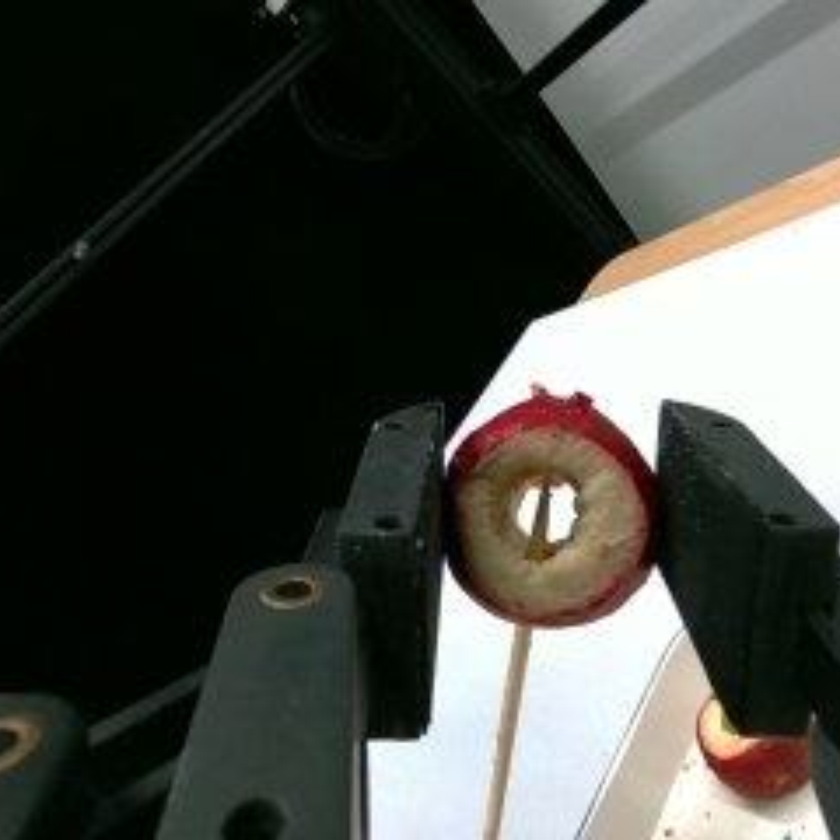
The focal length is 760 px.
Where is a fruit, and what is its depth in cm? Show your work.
Pixel: (561, 582)
Endpoints: (551, 393), (551, 624)
Span in the image = 624 - 393 = 231 px
True span ≈ 2.7 cm
Distance = focal length × true span / span in the image = 760 × 2.7 / 231 = 8.9 cm
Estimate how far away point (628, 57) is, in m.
1.521
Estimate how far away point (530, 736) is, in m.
0.280
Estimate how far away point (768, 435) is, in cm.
30.1
